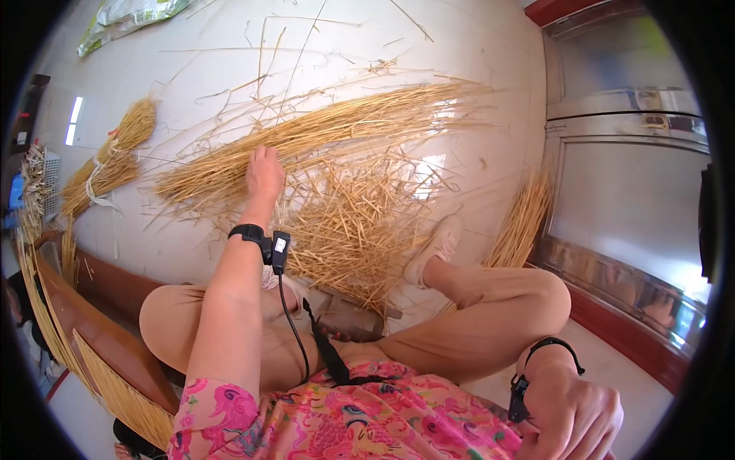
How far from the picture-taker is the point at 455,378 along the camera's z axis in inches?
12.38

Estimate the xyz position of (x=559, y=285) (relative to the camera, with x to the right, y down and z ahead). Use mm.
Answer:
(289, 89, 240)

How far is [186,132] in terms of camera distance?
0.51m

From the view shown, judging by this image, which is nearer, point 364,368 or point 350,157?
point 364,368

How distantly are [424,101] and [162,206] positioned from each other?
0.83 metres

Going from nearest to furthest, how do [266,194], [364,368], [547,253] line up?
[364,368] → [266,194] → [547,253]

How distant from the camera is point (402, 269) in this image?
66.5cm

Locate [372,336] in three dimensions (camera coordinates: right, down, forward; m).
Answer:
(0.030, 0.261, 0.504)

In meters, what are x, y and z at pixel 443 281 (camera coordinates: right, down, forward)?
(0.184, 0.126, 0.479)

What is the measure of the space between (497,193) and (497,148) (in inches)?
5.83

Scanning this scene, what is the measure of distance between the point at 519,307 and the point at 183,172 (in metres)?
0.78

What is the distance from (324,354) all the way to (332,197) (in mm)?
368

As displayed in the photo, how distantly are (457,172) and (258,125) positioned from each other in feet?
1.88

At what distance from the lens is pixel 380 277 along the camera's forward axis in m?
0.66

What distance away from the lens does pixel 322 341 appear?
0.41 metres

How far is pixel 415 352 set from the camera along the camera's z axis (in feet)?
1.25

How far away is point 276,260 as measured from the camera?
347mm

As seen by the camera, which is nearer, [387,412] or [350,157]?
[387,412]

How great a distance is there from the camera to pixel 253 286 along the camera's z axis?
288 mm

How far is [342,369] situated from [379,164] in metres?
0.48

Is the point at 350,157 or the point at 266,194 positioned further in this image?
the point at 350,157

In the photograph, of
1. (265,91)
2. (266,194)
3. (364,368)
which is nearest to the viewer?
(364,368)

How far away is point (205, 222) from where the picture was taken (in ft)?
1.86
